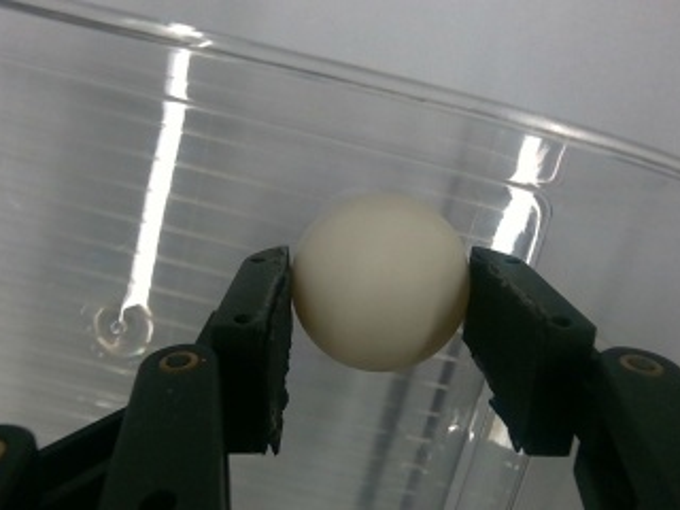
Which one's nearer, the white ball seen at (x=379, y=279) or the point at (x=124, y=268)?
Answer:
The white ball seen at (x=379, y=279)
Which one's nearer, the point at (x=655, y=381) or the point at (x=519, y=88)?
Answer:
The point at (x=655, y=381)
Which one's nearer, the point at (x=568, y=472) or the point at (x=404, y=304)?
Answer:
The point at (x=404, y=304)
Tell me if the point at (x=35, y=168) is nearer to the camera than 30 centimeters. Return a boolean.
Answer:
True
What is the depth value of the point at (x=366, y=126)? No need to be exact.
Answer:
15 centimeters
How far off is the point at (x=519, y=88) from the white ball seen at (x=379, y=279)? No need to be exact.
Answer:
10 centimeters
